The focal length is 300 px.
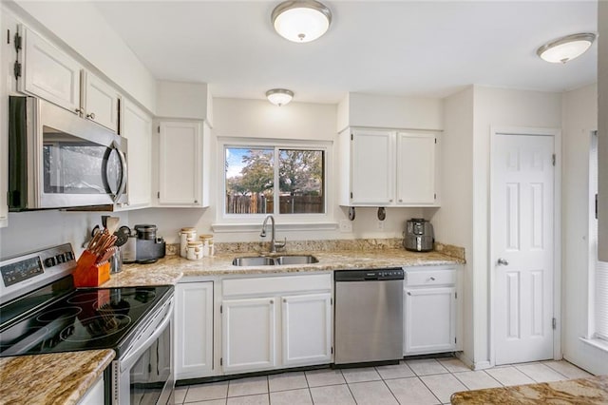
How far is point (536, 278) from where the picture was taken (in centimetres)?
270

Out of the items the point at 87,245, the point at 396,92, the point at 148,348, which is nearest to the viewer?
the point at 148,348

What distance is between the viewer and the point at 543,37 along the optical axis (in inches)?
73.2

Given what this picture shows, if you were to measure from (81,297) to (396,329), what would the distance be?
2.28 m

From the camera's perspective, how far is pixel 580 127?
8.54 feet

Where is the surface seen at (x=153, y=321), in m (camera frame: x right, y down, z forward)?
(-0.78, 0.61, 1.57)

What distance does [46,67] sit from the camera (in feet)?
4.18

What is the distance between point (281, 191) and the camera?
10.5 ft

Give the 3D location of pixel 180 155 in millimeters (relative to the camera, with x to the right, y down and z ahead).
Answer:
(-1076, -408, 2637)

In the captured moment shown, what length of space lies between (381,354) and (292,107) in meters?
2.43

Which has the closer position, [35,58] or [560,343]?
[35,58]

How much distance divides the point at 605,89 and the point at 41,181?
5.40 ft

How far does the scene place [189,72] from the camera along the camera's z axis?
240 cm

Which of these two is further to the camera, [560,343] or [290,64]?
[560,343]

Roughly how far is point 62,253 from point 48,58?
106 cm

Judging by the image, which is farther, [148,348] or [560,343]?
[560,343]

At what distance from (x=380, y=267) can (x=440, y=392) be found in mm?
980

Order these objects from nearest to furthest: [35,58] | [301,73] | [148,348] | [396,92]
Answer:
[35,58]
[148,348]
[301,73]
[396,92]

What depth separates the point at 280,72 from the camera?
2391 millimetres

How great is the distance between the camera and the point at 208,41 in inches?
75.9

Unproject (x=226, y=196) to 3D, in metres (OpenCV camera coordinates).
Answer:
(-0.79, -0.06, 3.09)

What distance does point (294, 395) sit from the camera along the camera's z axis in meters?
2.20

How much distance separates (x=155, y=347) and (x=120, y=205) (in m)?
0.91
